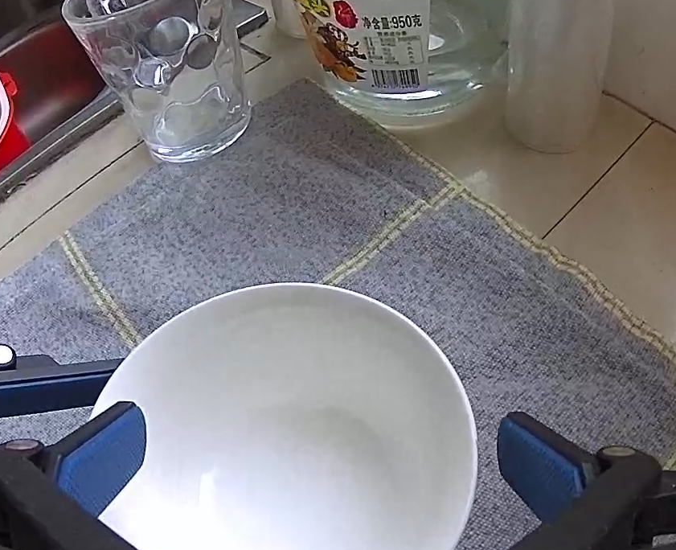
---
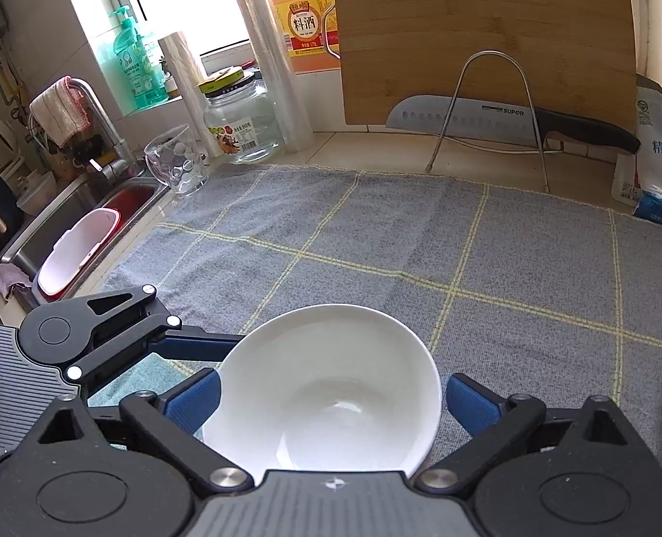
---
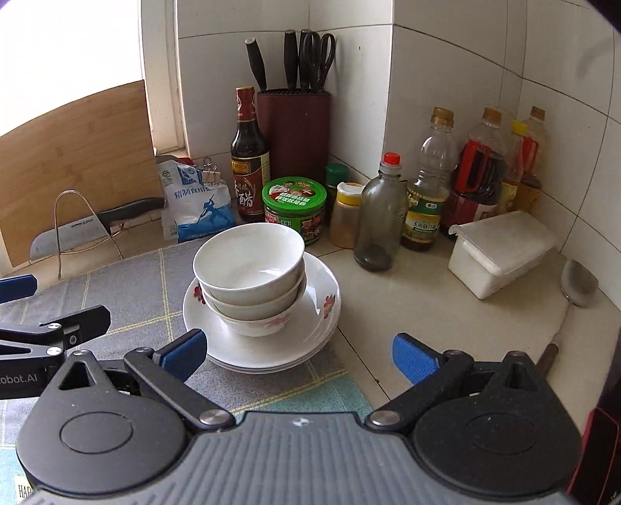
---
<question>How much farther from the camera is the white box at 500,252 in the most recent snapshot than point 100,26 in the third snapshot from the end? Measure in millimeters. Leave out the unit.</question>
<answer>111</answer>
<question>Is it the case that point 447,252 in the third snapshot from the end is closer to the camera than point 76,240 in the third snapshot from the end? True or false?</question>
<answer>true</answer>
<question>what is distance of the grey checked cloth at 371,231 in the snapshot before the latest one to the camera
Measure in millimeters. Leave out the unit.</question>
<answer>357</answer>
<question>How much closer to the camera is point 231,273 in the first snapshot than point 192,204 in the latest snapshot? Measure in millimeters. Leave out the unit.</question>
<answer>213</answer>
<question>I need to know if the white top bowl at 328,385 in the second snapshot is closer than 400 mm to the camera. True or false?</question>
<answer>true</answer>
